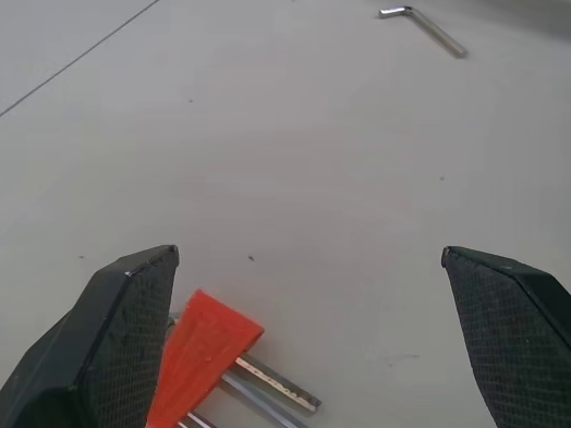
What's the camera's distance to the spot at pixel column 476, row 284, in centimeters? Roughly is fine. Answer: 9
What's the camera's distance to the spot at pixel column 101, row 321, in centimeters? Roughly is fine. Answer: 6
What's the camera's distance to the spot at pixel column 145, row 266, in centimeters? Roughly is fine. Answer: 8
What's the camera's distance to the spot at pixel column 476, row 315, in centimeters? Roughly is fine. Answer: 9
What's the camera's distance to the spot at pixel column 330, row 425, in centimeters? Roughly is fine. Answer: 14
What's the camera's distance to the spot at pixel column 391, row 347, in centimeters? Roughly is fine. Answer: 15
